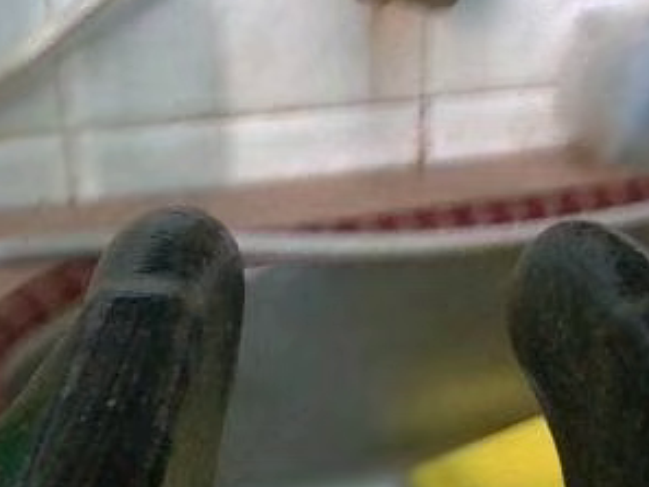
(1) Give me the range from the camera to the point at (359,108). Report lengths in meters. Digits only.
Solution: 0.466
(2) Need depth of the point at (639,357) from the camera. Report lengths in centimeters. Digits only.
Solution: 7.7
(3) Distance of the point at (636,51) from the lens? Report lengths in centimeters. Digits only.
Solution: 43.9
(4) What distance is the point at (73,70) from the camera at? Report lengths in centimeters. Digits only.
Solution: 41.5
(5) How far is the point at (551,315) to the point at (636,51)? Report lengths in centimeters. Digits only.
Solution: 37.9
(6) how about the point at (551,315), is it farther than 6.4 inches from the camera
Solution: no
